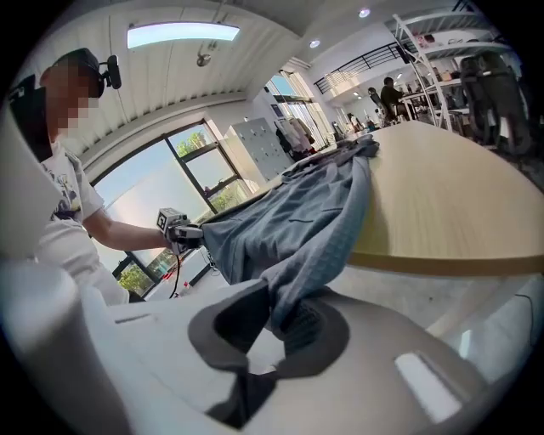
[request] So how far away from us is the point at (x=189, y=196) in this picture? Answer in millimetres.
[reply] Seen from the camera, the point at (x=189, y=196) lies at a depth of 2169 millimetres.
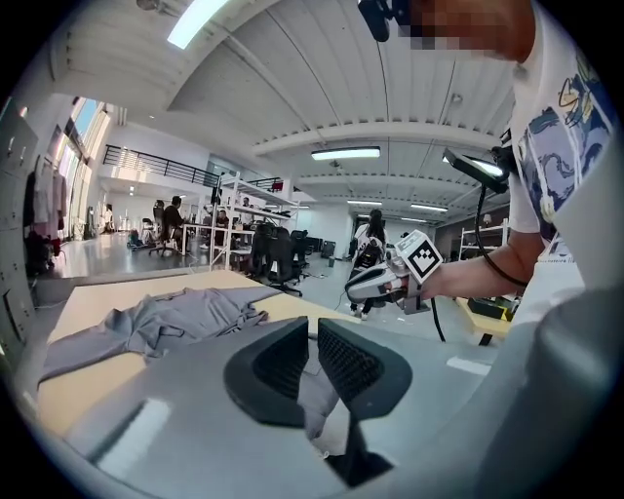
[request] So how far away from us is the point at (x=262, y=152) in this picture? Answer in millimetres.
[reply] Seen from the camera, the point at (x=262, y=152) lies at a depth of 2738 millimetres.
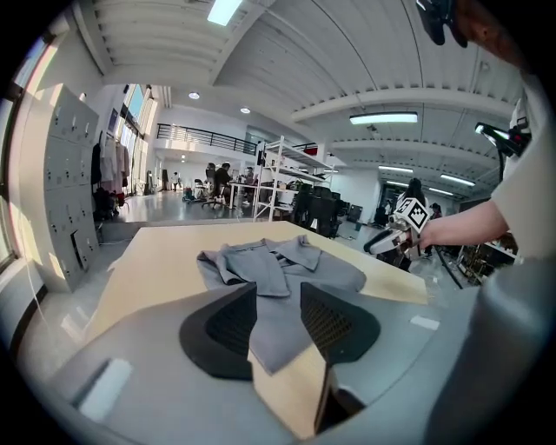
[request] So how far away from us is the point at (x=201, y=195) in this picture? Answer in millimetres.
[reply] Seen from the camera, the point at (x=201, y=195) lies at a depth of 4548 millimetres.
